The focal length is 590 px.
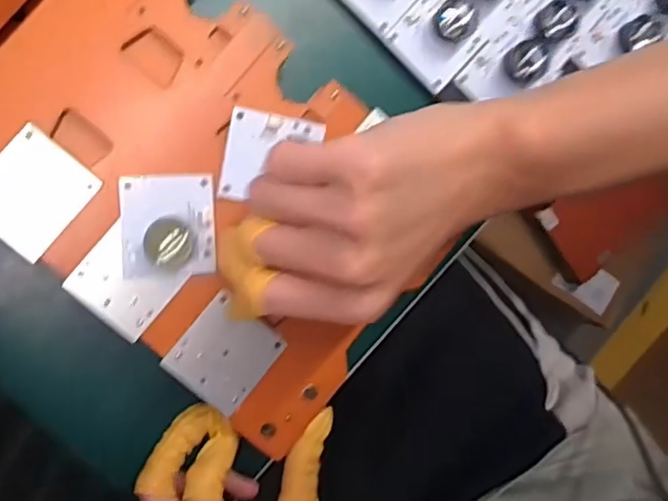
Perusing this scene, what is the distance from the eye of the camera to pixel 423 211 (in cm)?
23.7

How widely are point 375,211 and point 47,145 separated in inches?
6.19

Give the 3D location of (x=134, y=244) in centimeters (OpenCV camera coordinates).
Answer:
(-9.6, -0.3, 27.3)

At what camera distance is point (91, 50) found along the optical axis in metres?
0.266

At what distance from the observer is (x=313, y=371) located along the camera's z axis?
11.90 inches

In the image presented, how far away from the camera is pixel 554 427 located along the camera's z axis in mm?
546

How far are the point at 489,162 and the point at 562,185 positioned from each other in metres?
0.036

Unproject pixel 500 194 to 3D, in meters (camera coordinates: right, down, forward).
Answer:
(0.068, -0.023, 0.260)

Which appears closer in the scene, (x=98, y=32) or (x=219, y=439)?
(x=98, y=32)

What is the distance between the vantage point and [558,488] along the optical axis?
1.708 ft

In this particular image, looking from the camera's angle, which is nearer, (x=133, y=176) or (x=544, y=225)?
(x=133, y=176)

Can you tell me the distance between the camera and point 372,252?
0.737 ft

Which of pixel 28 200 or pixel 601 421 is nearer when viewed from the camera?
pixel 28 200

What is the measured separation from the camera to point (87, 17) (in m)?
0.263

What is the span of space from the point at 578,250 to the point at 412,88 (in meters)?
0.710

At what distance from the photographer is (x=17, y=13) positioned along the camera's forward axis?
0.249 meters

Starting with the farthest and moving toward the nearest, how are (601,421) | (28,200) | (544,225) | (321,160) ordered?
(544,225)
(601,421)
(28,200)
(321,160)

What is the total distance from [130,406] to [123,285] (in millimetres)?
93

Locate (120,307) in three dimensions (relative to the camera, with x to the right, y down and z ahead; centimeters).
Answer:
(-10.2, 2.7, 27.2)

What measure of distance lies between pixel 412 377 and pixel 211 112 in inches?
15.42

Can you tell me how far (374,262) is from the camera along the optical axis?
0.226 meters

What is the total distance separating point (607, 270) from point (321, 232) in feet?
2.957

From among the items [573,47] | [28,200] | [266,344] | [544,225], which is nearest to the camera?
[28,200]
